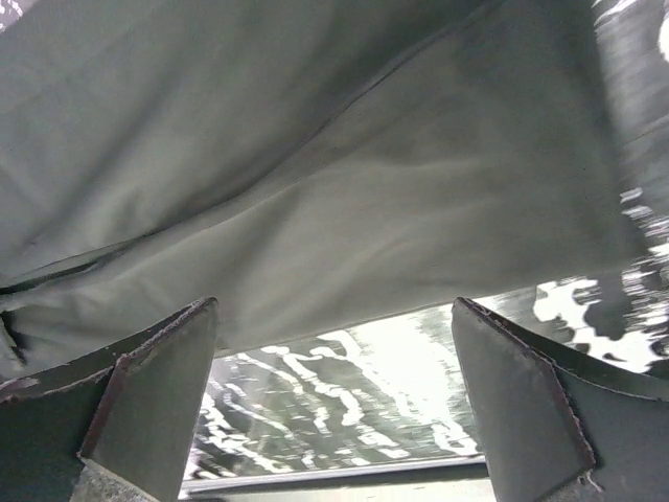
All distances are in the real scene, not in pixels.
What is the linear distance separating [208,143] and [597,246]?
0.182 meters

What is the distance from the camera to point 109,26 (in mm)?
162

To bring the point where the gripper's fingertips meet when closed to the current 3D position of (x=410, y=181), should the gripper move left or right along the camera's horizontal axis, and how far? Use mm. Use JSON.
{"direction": "right", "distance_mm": 33}

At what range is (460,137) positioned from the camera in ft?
0.532

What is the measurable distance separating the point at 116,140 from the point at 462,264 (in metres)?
0.180

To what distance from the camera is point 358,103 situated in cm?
16.2

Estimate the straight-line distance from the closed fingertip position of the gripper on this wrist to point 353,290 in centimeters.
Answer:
8.3

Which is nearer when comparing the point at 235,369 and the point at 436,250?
the point at 436,250

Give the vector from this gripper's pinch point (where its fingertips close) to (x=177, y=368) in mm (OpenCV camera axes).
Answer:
(-43, 12, -37)

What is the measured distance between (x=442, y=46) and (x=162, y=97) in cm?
11.9

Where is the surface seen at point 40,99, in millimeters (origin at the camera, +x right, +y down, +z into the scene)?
(-141, -73, 191)

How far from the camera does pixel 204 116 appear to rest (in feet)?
0.587

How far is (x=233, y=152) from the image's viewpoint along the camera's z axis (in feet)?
0.617

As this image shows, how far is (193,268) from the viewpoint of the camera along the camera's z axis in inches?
9.70

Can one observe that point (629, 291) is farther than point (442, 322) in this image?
No

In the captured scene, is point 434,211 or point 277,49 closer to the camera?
point 277,49

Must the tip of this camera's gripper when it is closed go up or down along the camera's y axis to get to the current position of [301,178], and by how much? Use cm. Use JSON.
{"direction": "up", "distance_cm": 5.5}

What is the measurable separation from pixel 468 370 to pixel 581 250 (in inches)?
3.64

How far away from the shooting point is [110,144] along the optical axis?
0.200 m

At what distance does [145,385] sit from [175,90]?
131 millimetres

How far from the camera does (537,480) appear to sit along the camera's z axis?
0.289 ft

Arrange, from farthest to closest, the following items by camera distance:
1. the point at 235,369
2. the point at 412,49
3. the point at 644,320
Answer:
the point at 235,369 > the point at 644,320 > the point at 412,49

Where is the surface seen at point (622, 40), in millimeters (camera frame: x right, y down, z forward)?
(91, -69, 130)

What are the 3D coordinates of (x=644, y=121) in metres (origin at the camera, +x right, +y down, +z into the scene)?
(0.109, -0.048, 0.144)

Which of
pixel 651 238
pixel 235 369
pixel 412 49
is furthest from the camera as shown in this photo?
pixel 235 369

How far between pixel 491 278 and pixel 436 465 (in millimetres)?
231

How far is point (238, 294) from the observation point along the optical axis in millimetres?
254
